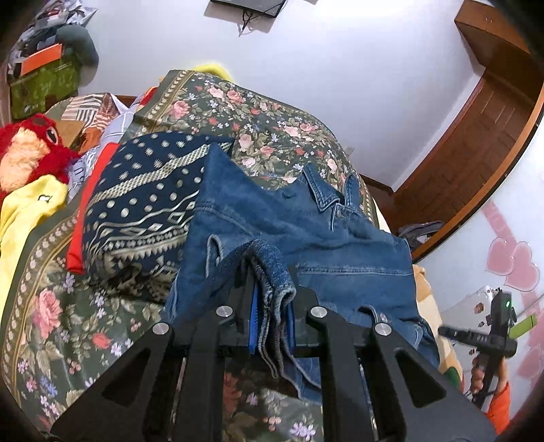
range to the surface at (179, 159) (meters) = 0.24
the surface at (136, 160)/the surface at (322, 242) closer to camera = surface at (136, 160)
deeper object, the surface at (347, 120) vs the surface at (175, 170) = surface at (347, 120)
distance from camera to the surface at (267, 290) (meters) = 0.09
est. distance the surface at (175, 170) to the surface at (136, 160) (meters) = 0.06
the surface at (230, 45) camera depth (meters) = 0.91
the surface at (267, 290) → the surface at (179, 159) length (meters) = 0.22
